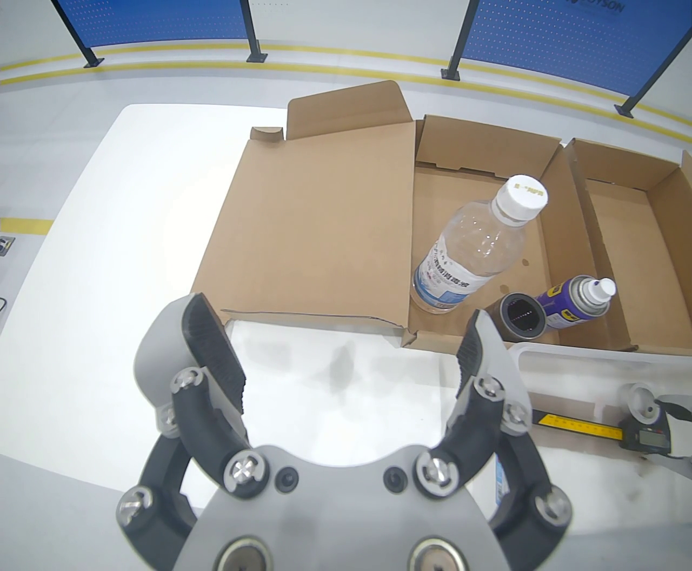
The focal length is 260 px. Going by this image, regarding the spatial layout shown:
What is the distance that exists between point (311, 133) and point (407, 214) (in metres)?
0.225

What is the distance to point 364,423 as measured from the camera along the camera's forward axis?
0.930 feet

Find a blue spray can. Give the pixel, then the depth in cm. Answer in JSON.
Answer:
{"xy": [573, 301], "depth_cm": 23.9}

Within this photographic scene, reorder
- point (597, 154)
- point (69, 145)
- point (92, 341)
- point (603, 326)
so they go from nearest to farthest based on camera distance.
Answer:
1. point (603, 326)
2. point (92, 341)
3. point (597, 154)
4. point (69, 145)

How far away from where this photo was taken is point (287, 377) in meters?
0.299

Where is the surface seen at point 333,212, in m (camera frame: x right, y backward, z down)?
(-0.007, -0.333, -0.107)

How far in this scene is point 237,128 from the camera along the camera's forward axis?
0.442 meters

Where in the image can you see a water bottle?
[476,255]

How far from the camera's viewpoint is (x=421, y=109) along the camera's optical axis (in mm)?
1661

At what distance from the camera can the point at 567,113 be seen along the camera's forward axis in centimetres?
170.7

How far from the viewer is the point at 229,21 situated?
170.4 centimetres

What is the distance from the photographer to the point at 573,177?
1.081 feet

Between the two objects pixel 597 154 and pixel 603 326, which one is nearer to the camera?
pixel 603 326

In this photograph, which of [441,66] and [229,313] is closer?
[229,313]

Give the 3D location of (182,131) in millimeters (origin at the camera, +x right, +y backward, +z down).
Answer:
(-278, -440, -291)

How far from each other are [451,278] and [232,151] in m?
0.406

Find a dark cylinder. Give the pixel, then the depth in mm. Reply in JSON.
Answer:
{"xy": [521, 315], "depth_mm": 273}

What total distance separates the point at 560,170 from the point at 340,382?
424 millimetres

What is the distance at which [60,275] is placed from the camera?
0.340m

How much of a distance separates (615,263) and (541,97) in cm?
220.0
